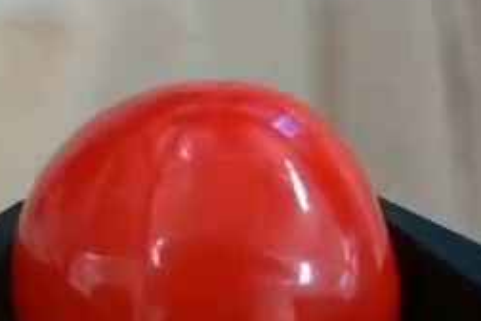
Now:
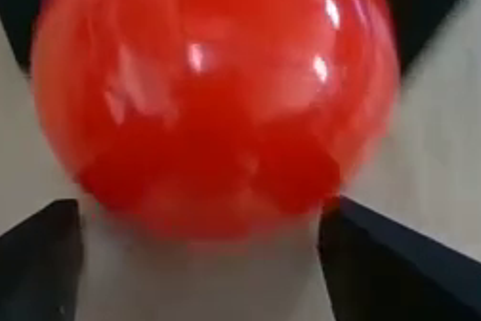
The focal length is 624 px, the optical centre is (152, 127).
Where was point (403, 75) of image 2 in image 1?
moved
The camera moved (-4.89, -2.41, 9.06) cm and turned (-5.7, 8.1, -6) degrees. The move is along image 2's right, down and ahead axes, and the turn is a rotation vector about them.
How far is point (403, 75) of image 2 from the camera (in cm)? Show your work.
Match in image 1: it moved, so can't triangulate
Estimated depth ≈ 10.3 cm
